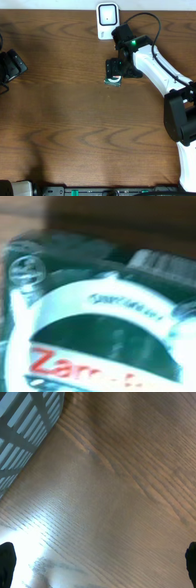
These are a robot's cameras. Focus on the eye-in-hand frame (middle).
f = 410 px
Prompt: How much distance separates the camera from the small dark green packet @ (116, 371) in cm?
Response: 9.2 cm

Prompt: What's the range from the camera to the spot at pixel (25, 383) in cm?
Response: 10.0 cm

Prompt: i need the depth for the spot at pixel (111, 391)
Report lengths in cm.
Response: 9.3 cm

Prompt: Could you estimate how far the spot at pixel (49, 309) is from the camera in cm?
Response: 9.5 cm

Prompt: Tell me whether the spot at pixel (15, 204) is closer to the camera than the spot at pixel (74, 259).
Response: no

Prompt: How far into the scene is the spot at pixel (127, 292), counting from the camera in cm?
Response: 8.9 cm

